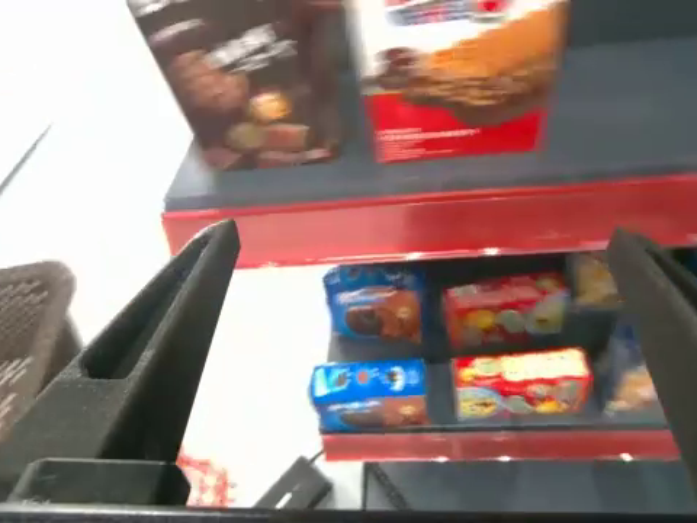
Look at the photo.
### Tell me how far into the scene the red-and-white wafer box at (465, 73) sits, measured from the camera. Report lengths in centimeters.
22.8

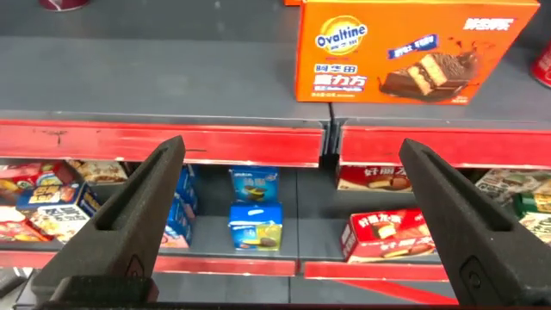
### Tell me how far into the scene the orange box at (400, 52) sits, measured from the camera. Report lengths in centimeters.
25.1

